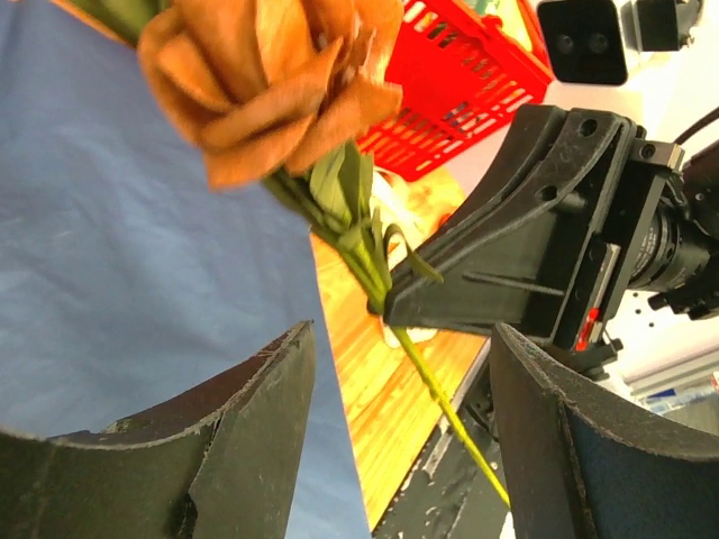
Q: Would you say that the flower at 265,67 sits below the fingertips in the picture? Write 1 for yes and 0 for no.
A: 0
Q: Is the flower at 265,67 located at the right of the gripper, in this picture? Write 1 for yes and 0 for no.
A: 0
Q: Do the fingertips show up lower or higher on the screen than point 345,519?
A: higher
